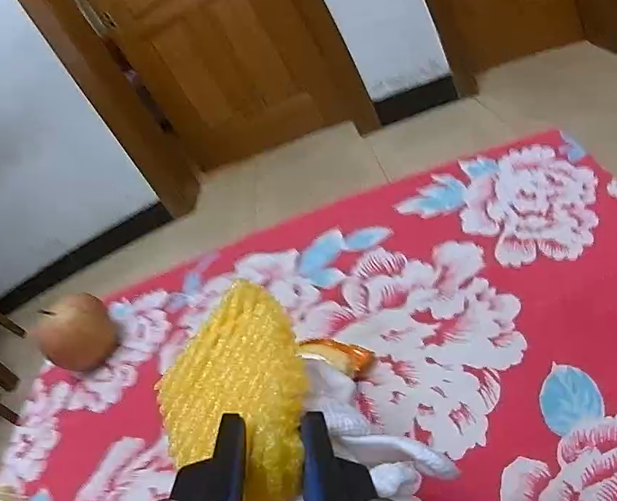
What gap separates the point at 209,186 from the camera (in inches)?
81.53

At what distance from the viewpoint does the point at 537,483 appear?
15.4cm

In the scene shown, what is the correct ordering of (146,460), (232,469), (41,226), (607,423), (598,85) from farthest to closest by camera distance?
(41,226), (598,85), (146,460), (607,423), (232,469)

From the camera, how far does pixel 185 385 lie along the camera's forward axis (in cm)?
14.4

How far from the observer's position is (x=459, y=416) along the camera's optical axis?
196mm

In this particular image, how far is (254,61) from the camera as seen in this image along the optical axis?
5.978 feet

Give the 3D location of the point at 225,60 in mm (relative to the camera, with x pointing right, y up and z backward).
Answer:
(-343, 848, -1830)

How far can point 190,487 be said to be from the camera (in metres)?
0.078

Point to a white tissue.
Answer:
(403, 451)

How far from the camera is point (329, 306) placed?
294 millimetres

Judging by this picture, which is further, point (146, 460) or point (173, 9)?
point (173, 9)

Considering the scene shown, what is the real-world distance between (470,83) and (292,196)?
0.892 m

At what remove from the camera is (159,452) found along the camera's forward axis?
9.93 inches

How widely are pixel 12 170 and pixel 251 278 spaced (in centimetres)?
189.6

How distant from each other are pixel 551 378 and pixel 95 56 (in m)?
1.901

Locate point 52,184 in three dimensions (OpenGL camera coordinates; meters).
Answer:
(-1.140, 0.334, -1.776)

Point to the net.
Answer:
(230, 375)

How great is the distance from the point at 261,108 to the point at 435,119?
0.770m

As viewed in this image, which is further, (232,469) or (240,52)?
(240,52)
